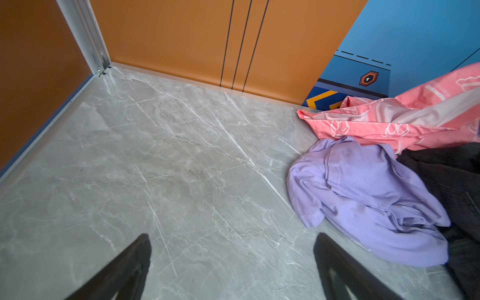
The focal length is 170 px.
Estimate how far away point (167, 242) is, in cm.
26.2
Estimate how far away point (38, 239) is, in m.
0.234
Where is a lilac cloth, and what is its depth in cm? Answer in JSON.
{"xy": [349, 183], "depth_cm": 34.5}
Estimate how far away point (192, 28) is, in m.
0.413
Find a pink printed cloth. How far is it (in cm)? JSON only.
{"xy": [430, 117], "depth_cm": 32.8}
